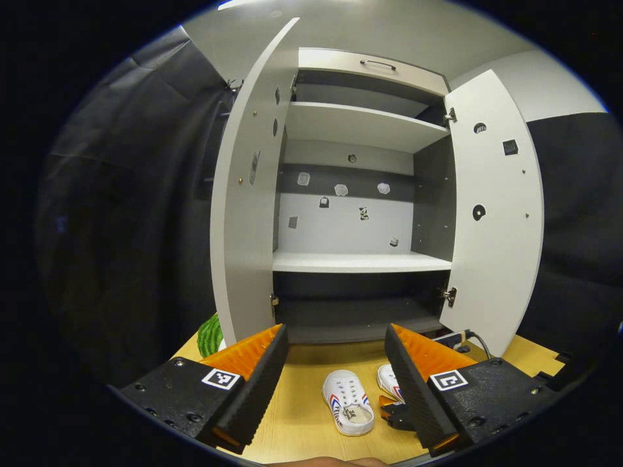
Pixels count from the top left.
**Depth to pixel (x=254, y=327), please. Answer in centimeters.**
24.2 cm.

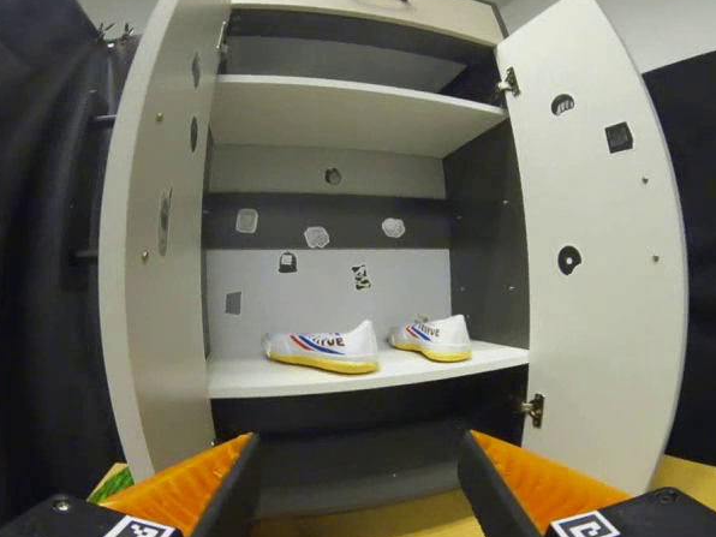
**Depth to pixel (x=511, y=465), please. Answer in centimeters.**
11.2 cm.

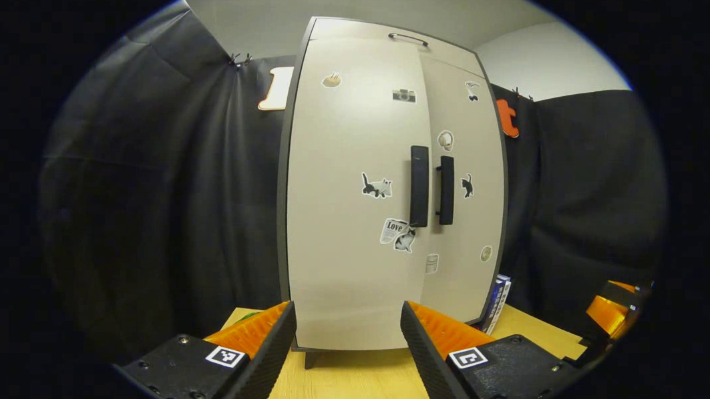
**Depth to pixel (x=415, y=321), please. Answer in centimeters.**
11.0 cm.

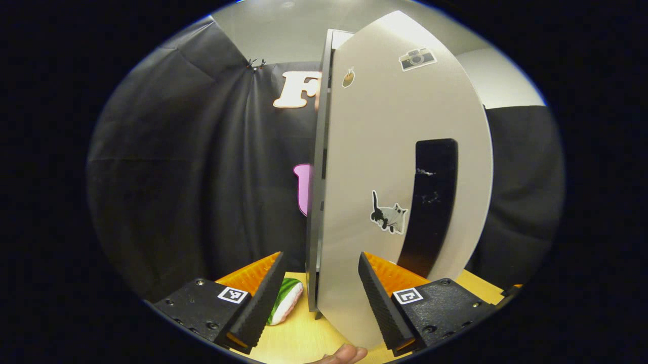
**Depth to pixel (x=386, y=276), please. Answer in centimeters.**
8.9 cm.

